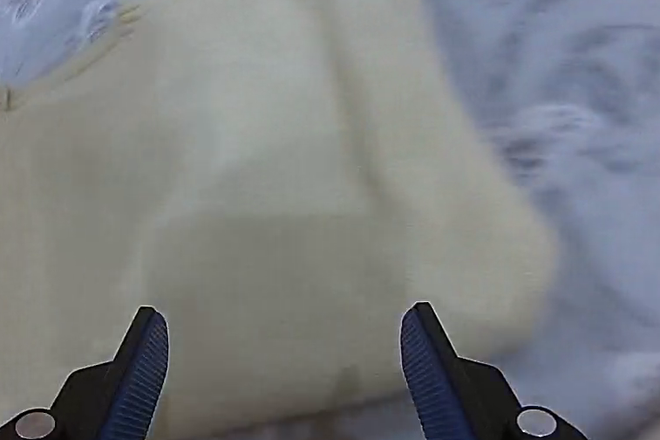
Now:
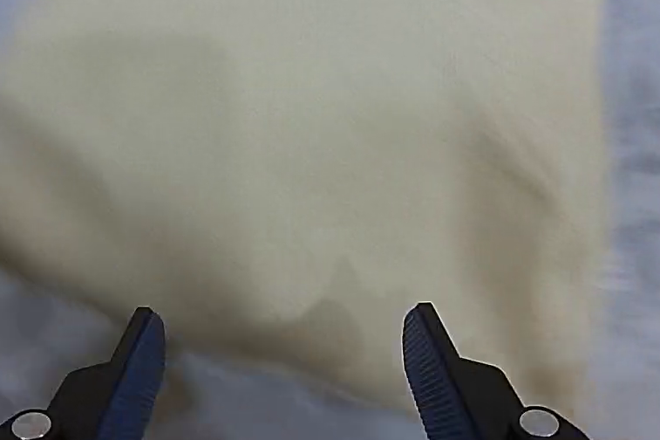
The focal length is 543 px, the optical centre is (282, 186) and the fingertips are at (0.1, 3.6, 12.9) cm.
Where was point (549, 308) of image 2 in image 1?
[514, 223]
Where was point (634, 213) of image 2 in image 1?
[557, 51]
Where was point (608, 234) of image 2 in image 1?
[536, 96]
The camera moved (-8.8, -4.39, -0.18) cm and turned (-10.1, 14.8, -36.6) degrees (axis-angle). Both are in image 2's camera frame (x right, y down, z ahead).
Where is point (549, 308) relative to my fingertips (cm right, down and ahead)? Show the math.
In image 1: (514, 223)
Lens distortion: too large to triangulate
Depth by eye: about 21.0 cm
Right of the camera: about 11.6 cm
Down from the camera: about 5.3 cm
From the fingertips = (right, down, depth) - fingertips = (11.6, 5.3, 21.0) - (0.1, 3.6, 12.9) = (11.5, 1.7, 8.1) cm
Between the fingers? no
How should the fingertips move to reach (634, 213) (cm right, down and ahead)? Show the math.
In image 1: (557, 51)
Lens distortion: too large to triangulate
Depth by eye: about 23.6 cm
Right of the camera: about 18.1 cm
Down from the camera: about 1.4 cm
From the fingertips = (right, down, depth) - fingertips = (18.1, 1.4, 23.6) - (0.1, 3.6, 12.9) = (18.0, -2.2, 10.7) cm
Between the fingers? no
